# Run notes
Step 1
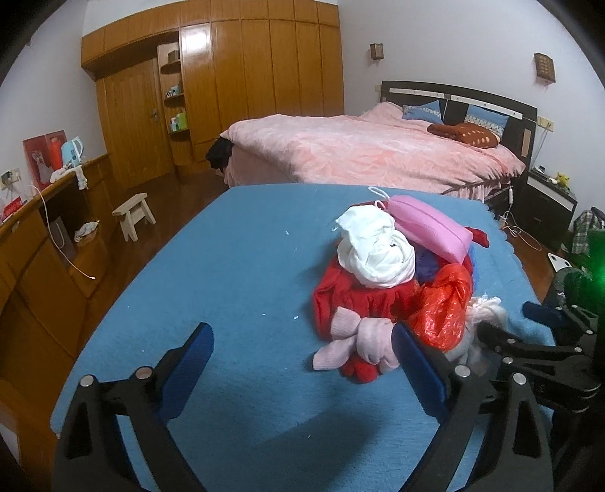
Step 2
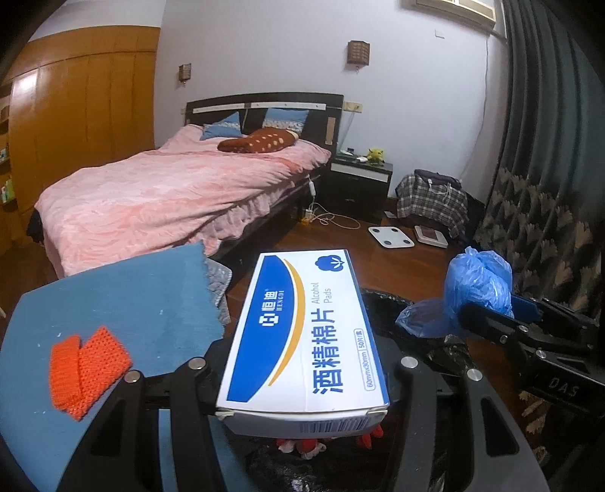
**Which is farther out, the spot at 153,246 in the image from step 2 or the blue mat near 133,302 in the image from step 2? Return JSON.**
{"value": "spot at 153,246 in the image from step 2"}

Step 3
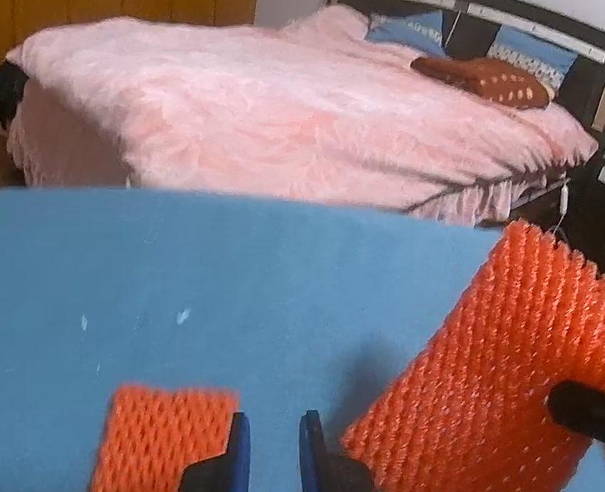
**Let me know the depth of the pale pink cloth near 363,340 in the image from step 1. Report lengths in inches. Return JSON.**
{"value_in": 5.9}

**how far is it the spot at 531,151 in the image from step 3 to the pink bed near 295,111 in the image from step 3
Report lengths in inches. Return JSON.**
{"value_in": 31.4}

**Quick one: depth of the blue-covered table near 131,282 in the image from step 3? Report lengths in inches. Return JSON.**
{"value_in": 12.1}

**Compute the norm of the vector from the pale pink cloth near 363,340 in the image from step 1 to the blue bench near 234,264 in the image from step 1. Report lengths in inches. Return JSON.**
{"value_in": 7.5}

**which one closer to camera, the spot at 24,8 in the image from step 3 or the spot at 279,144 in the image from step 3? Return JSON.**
{"value": "spot at 279,144 in the image from step 3"}

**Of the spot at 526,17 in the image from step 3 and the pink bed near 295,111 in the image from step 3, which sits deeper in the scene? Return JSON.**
{"value": "spot at 526,17 in the image from step 3"}

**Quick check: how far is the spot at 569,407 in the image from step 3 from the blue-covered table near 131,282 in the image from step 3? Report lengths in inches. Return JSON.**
{"value_in": 11.4}

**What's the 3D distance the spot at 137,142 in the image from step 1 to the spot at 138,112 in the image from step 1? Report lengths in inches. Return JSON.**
{"value_in": 18.5}

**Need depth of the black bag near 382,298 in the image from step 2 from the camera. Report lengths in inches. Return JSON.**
{"value_in": 14.6}

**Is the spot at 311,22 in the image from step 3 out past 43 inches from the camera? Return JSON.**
{"value": true}

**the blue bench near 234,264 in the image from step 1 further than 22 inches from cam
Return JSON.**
{"value": false}

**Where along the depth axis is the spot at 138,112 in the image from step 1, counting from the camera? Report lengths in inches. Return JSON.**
{"value_in": 83.4}

